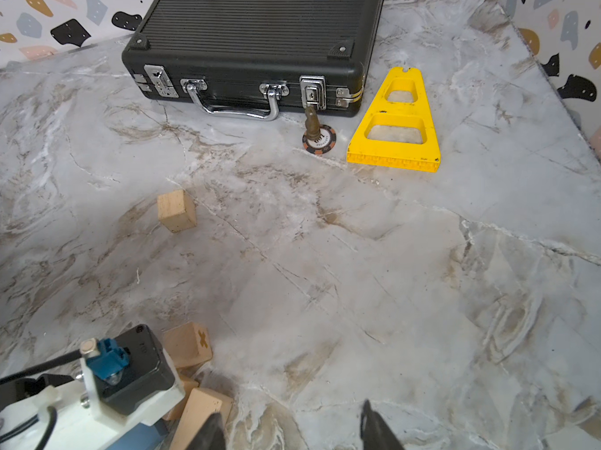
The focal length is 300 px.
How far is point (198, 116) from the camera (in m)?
0.397
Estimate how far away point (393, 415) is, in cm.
24.6
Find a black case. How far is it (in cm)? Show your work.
Position in the image: (243, 36)
Endpoints: (122, 54), (370, 54)
Size in the image = 370 - 122 = 248 px
Real size ~ 29.5 cm
Depth = focal length * real size / size in the image = 300 * 29.5 / 248 = 35.7 cm
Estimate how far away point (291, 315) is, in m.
0.287
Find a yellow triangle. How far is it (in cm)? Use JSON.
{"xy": [395, 128], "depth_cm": 34.3}
